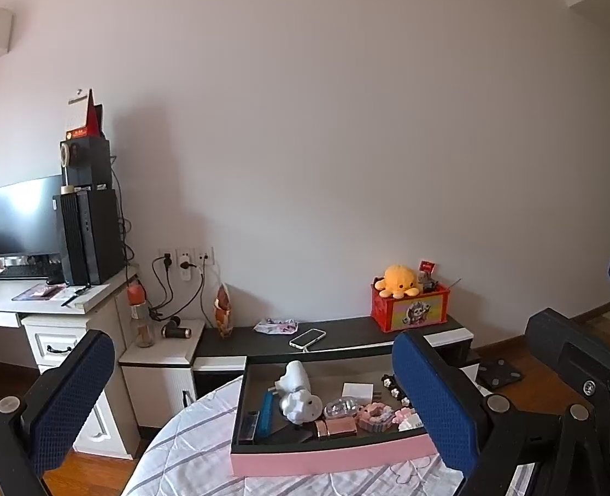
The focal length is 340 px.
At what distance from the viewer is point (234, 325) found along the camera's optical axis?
1.545 m

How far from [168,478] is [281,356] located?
0.297 meters

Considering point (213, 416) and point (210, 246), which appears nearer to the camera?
point (213, 416)

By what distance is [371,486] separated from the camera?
33.8cm

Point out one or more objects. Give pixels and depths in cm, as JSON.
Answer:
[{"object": "pink-sided tray", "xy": [330, 461], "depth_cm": 36.3}, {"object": "blue stick", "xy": [267, 413], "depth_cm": 45.9}, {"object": "white figurine", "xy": [298, 393], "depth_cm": 44.9}]

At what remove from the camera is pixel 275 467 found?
14.12 inches

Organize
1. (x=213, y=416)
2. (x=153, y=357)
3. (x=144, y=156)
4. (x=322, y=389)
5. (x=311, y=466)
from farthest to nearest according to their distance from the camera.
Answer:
(x=144, y=156) → (x=153, y=357) → (x=322, y=389) → (x=213, y=416) → (x=311, y=466)

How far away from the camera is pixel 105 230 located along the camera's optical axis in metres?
1.172

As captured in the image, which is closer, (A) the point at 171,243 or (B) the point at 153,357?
(B) the point at 153,357

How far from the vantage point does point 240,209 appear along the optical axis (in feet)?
4.793

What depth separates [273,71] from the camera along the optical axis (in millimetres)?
1377

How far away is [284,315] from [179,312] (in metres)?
0.497

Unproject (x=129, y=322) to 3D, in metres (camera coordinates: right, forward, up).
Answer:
(-0.708, 1.222, -0.317)

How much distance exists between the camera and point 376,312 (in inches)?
61.06

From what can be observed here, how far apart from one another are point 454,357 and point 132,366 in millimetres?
1347

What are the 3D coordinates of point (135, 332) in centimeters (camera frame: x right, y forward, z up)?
(-67.7, 121.5, -35.2)

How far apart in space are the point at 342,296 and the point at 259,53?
1.202 meters

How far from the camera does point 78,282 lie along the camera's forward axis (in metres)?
1.079
